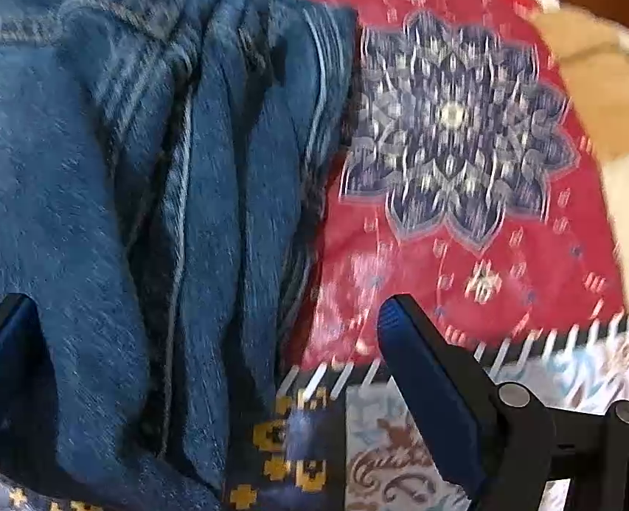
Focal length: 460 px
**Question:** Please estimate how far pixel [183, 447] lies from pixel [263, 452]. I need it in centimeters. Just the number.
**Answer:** 5

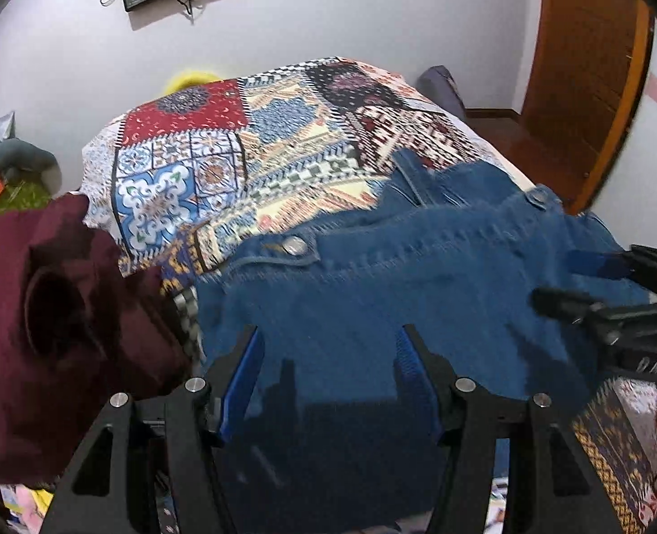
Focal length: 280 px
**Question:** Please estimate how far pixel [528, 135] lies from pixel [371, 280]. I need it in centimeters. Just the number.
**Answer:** 207

